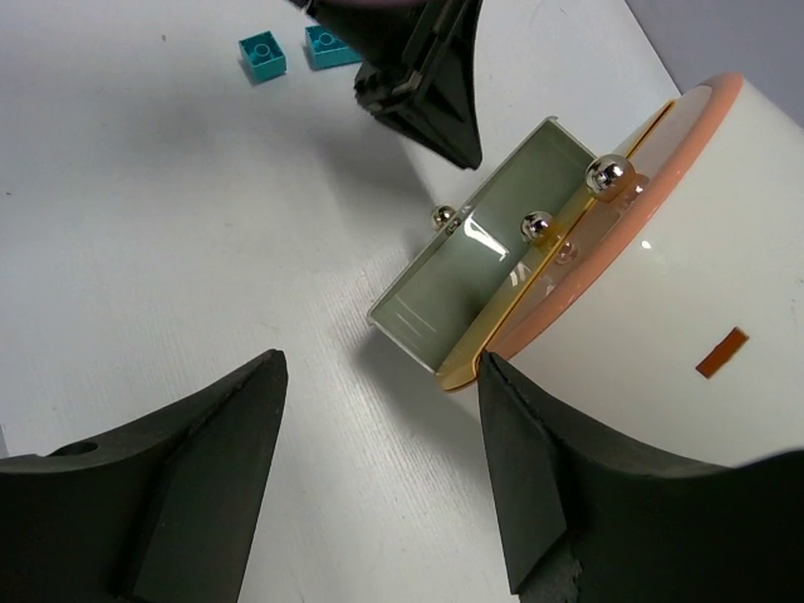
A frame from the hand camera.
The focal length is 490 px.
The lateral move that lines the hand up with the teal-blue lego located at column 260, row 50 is 13 centimeters to the left.
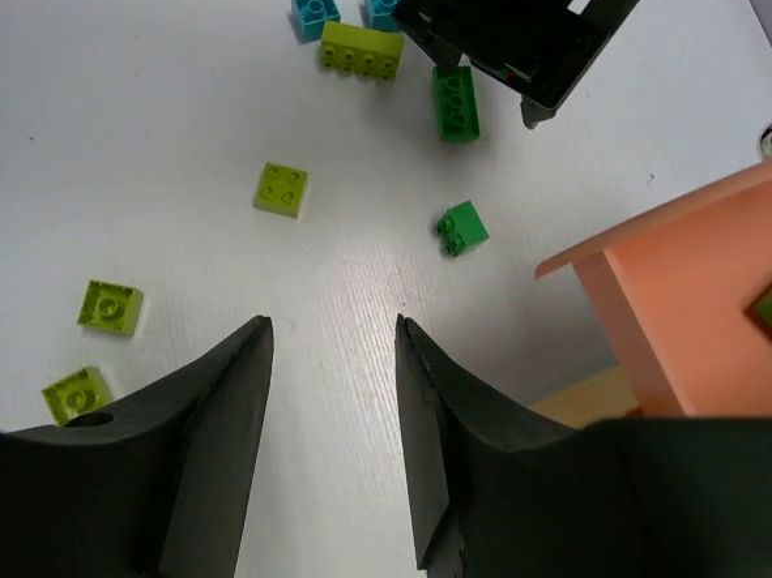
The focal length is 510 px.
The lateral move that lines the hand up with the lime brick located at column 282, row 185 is 5 centimeters to the left.
